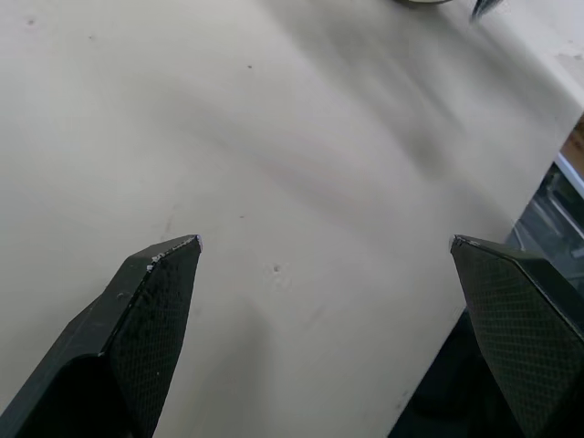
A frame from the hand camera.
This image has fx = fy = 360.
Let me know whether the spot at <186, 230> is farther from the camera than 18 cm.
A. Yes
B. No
B
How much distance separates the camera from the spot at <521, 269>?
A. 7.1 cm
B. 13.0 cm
A
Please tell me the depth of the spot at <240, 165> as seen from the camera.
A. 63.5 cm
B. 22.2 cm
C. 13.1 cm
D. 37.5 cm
C
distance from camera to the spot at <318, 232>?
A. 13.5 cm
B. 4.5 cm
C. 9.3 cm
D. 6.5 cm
A
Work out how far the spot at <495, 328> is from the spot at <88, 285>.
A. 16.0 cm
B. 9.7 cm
B
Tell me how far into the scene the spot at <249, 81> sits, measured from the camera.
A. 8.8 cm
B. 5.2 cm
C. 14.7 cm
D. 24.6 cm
C
